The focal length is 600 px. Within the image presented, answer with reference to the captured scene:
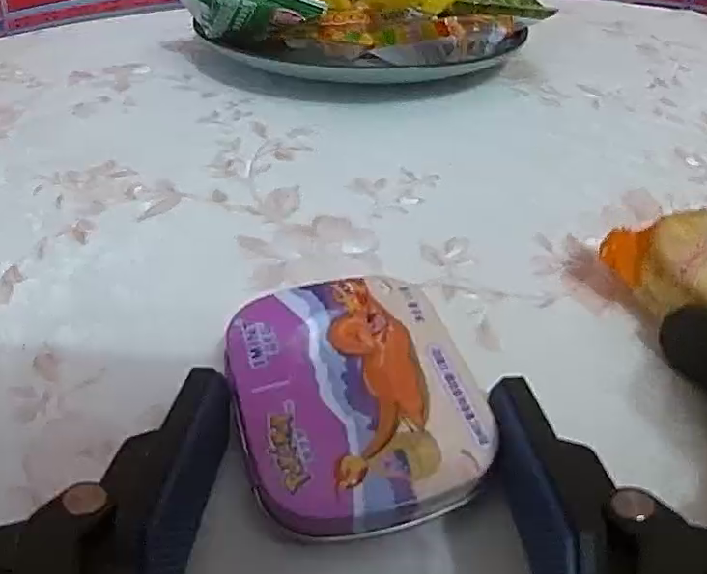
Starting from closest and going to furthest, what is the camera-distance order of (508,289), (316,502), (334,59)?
(316,502) → (508,289) → (334,59)

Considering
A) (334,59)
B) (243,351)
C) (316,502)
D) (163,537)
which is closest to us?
(163,537)

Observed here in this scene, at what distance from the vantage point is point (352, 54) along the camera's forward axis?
0.245m

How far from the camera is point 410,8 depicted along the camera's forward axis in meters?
0.245

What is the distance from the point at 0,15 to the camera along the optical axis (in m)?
0.327

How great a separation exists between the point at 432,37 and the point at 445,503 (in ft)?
0.642

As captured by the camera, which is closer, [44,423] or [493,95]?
[44,423]

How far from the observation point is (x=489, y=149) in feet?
0.710

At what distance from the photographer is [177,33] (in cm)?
31.1

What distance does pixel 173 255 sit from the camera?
167mm

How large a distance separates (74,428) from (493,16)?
0.772 feet

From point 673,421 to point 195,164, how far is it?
0.173 meters

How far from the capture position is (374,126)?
0.744 feet

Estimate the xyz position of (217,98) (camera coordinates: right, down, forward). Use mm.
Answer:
(-59, -81, 243)

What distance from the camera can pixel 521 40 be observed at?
25.8cm

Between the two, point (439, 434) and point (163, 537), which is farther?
point (439, 434)

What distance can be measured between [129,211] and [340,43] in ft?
0.402

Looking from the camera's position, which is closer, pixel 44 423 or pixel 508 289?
pixel 44 423

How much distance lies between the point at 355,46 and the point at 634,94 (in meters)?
0.144

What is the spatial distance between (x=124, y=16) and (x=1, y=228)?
23.2cm

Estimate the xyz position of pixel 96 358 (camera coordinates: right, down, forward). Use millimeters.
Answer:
(-64, 19, 137)

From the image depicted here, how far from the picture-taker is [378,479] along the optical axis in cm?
10.0

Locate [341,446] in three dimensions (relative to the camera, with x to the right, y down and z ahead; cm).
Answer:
(-0.2, 2.9, 10.4)
